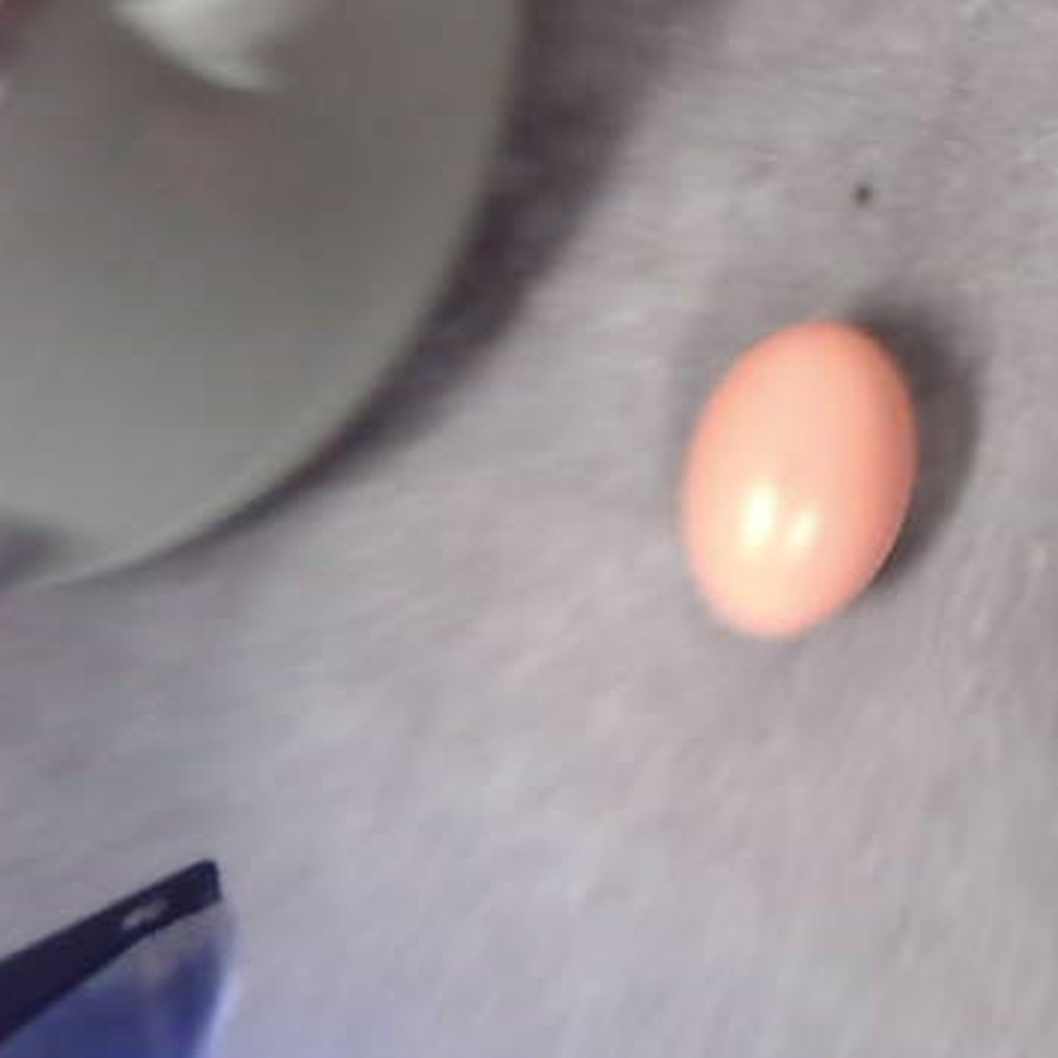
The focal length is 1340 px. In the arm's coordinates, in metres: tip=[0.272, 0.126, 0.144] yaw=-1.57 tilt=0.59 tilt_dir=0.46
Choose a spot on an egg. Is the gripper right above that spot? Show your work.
Egg: at (796, 485)
Spot straight below the gripper: (898, 876)
Gap right in the picture ≈ -0.013 m
Gap up in the picture ≈ 0.071 m
Picture right, in the arm's axes = (cos(yaw), sin(yaw)) = (cos(-1.57), sin(-1.57)) = (0.001, -1.000)
Picture up, in the arm's axes = (-sin(yaw), cos(yaw)) = (1.000, 0.001)
Move = gap right * picture right + gap up * picture up = -0.013 * (0.001, -1.000) + 0.071 * (1.000, 0.001) = (0.071, 0.013) m
Goal = tip + move = (0.272, 0.126) + (0.071, 0.013) = (0.343, 0.139) m
Distance to move = sqrt(0.071^2 + 0.013^2) = 0.072 m
Lined up (within 0.02 m)? 0.072 >= 0.02, so no
